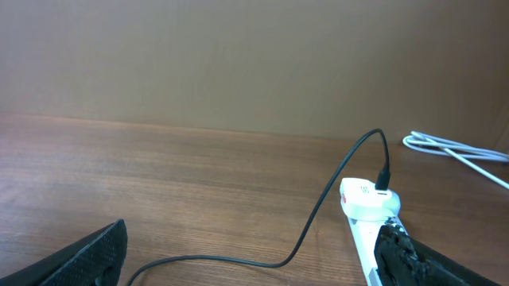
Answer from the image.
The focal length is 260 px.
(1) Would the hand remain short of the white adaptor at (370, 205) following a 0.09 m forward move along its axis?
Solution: Yes.
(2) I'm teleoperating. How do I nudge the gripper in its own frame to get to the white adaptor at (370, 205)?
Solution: It's 0.148 m to the right, 0.136 m down and 0.191 m forward in the gripper's frame.
